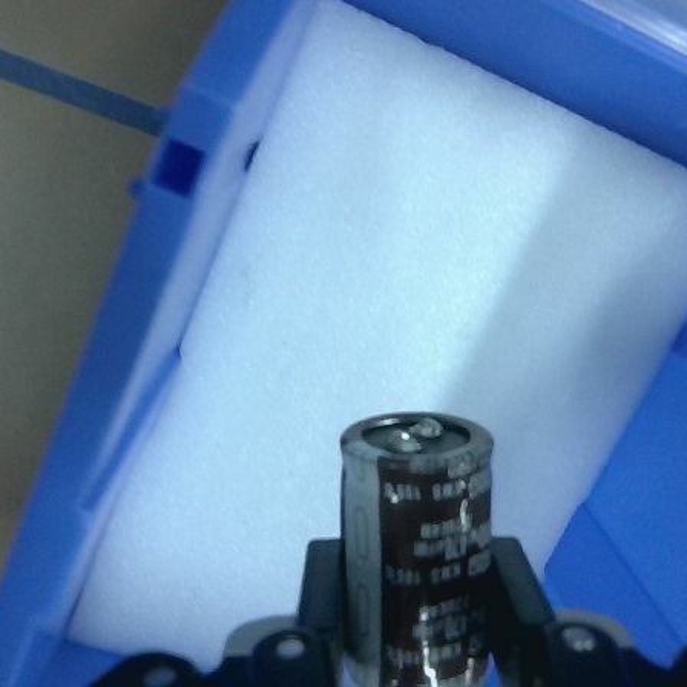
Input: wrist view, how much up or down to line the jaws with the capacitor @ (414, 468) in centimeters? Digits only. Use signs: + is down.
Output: -3.4
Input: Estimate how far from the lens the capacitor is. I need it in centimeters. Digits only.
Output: 13.0
